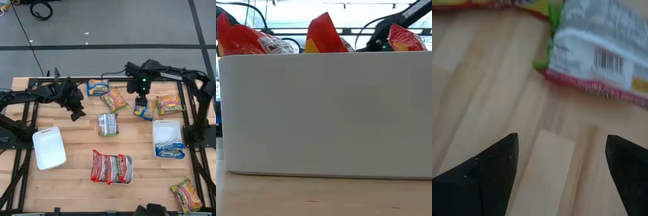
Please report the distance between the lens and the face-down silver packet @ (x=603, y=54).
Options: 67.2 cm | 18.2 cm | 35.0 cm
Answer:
18.2 cm
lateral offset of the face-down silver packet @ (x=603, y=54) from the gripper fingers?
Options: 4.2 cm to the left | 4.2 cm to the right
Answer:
4.2 cm to the right
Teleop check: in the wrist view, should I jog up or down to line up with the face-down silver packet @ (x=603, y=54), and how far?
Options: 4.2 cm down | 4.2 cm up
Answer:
4.2 cm up
